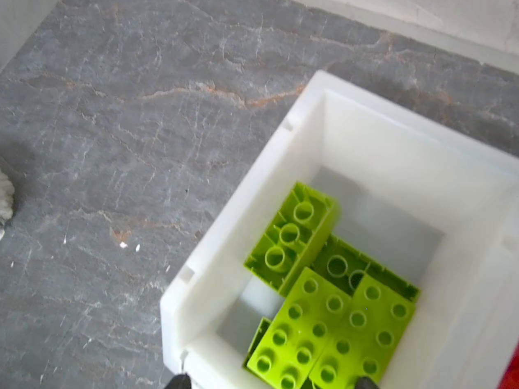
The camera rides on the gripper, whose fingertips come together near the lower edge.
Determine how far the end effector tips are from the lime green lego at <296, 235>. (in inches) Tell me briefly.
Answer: 3.7 inches away.
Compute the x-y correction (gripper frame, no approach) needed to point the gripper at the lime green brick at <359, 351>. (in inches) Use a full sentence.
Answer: It's 1.9 inches to the right and 1.4 inches down in the gripper's frame.
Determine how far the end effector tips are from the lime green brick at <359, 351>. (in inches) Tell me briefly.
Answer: 2.9 inches away.
